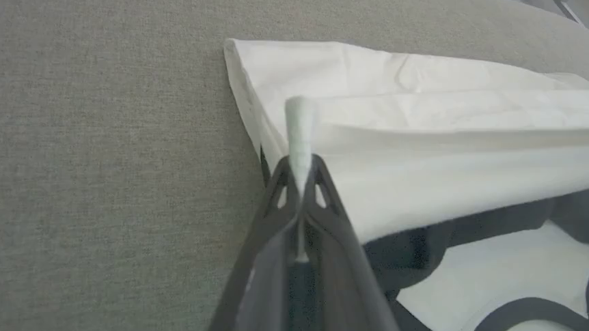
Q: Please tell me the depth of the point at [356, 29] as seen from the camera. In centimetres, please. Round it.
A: 29 cm, roughly.
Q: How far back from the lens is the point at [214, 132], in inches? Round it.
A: The camera is 8 in from the point at [214, 132].
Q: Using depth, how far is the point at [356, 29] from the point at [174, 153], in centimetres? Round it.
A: About 19 cm.
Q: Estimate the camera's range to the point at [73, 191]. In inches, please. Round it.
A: The camera is 6 in from the point at [73, 191].
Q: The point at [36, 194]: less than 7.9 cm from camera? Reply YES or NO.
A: NO
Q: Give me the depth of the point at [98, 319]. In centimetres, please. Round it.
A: Depth: 14 cm.
